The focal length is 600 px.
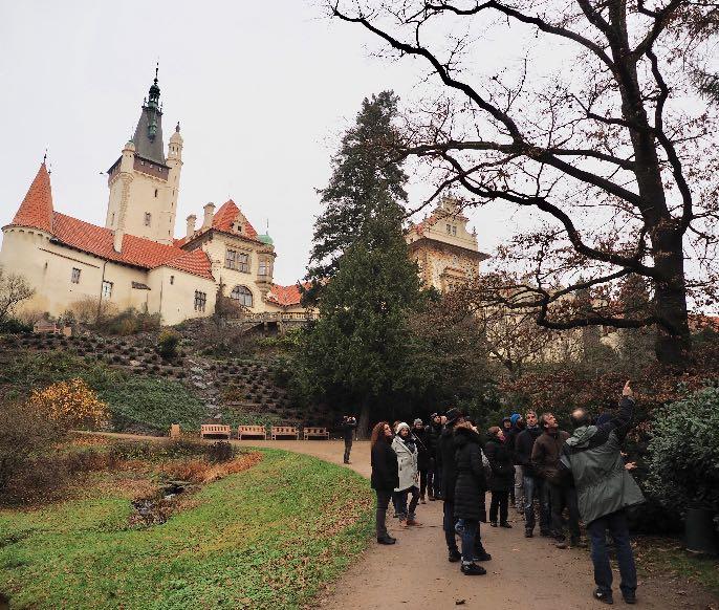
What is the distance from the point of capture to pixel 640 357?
22953 millimetres

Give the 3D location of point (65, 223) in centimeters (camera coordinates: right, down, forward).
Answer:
(-2342, -647, 4809)

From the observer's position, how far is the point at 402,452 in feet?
32.1

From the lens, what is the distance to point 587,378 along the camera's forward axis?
10688 millimetres

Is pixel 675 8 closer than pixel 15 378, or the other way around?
pixel 675 8

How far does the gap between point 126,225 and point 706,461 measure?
68168 mm

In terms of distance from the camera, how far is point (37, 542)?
1071cm

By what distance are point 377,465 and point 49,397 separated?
17.0 metres

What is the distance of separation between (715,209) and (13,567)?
40.6 ft

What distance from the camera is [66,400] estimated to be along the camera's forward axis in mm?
21781

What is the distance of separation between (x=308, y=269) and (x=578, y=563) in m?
27.7

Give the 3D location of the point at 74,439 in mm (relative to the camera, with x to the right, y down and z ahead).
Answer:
(-9494, 4493, 20141)

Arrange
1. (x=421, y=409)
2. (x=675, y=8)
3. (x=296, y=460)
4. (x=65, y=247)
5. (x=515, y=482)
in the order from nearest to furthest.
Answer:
(x=675, y=8)
(x=515, y=482)
(x=296, y=460)
(x=421, y=409)
(x=65, y=247)

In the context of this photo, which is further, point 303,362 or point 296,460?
point 303,362

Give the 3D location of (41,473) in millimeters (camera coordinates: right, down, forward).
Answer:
(-7645, 4043, 14508)

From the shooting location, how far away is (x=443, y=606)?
5980 millimetres

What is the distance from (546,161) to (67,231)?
45701mm

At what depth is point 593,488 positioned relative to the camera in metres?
6.26

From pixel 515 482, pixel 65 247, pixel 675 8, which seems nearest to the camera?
pixel 675 8

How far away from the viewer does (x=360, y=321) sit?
26.7 meters

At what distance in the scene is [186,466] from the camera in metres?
17.4

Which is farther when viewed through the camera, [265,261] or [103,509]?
[265,261]

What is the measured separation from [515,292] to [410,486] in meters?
3.95
